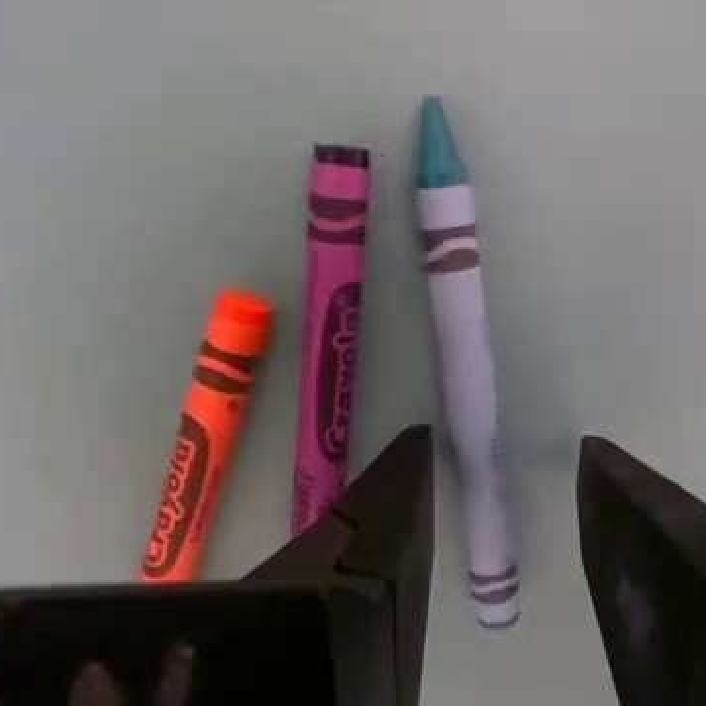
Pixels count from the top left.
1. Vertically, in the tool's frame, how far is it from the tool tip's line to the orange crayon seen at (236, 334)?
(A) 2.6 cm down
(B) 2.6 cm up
(B) 2.6 cm up
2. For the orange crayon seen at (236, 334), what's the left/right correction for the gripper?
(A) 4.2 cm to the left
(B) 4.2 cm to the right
(A) 4.2 cm to the left
